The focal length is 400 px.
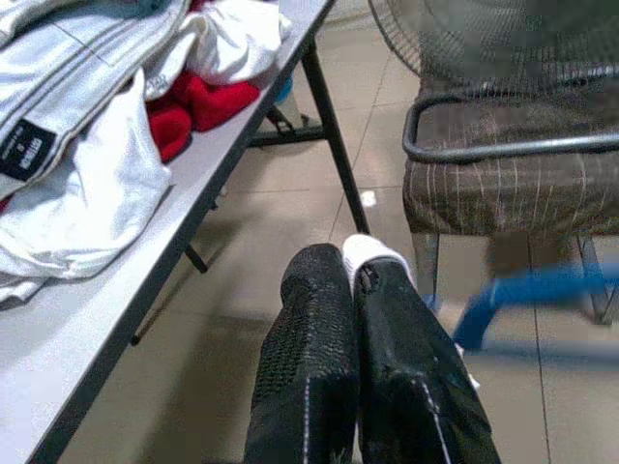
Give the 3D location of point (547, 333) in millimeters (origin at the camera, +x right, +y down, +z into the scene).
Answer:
(511, 208, 851)

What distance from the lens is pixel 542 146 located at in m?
0.631

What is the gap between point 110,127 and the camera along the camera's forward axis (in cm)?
29.0

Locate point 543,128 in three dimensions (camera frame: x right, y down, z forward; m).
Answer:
(0.402, -0.191, 0.680)

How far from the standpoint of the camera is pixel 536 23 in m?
0.556

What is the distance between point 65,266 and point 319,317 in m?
0.255

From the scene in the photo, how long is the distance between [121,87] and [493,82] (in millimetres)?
694

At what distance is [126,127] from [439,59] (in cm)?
52.4

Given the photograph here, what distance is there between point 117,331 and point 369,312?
0.665ft

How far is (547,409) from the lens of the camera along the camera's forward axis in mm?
762

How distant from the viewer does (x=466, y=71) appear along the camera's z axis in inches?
25.06

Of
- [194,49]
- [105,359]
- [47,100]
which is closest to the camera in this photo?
[105,359]

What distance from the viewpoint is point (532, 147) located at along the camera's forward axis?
2.086 ft

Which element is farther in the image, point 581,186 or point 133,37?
point 581,186

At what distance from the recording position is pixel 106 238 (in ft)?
0.883

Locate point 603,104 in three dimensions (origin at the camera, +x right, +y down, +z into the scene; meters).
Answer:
(0.512, -0.235, 0.687)

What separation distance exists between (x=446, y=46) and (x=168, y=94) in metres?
0.456

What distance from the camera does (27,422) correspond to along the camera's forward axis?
0.640ft

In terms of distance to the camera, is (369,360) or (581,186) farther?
(581,186)

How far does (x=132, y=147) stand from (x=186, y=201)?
0.055 meters

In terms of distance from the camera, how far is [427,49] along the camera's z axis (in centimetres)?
62.1

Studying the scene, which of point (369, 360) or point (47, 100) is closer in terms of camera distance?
point (369, 360)

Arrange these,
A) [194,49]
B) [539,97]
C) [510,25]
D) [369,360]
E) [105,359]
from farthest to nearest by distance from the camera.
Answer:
[539,97]
[510,25]
[194,49]
[105,359]
[369,360]
